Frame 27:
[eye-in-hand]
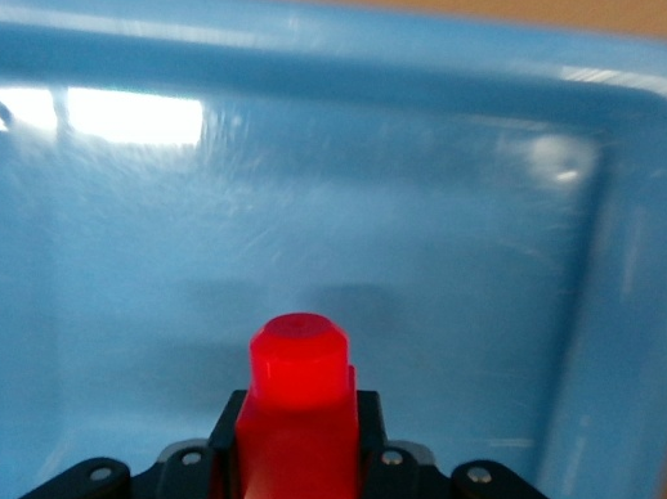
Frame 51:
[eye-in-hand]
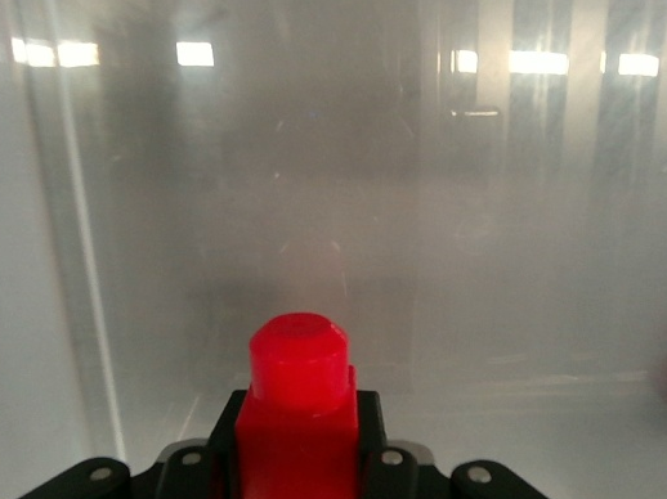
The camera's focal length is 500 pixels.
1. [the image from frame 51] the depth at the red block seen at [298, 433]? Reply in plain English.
The red block seen at [298, 433] is at a depth of 0.126 m.
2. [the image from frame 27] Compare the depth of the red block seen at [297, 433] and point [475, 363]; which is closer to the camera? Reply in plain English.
Checking the red block seen at [297, 433] against point [475, 363], the one with less depth is the red block seen at [297, 433].
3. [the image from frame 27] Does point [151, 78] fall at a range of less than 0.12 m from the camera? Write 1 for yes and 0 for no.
0
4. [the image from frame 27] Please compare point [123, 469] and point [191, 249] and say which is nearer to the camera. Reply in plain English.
Depth-wise, of point [123, 469] and point [191, 249], the nearer is point [123, 469].
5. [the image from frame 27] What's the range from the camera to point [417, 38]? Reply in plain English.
The camera is separated from point [417, 38] by 0.137 m.
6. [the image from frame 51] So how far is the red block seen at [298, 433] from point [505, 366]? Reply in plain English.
The red block seen at [298, 433] and point [505, 366] are 0.099 m apart.
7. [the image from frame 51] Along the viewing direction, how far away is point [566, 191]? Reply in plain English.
Point [566, 191] has a depth from the camera of 0.171 m.
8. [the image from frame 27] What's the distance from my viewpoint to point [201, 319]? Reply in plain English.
The camera sees point [201, 319] at a depth of 0.182 m.
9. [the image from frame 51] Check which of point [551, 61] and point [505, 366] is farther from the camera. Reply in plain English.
Comparing point [505, 366] and point [551, 61], the more distant object is point [505, 366].
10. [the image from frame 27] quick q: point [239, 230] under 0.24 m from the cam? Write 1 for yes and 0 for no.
1
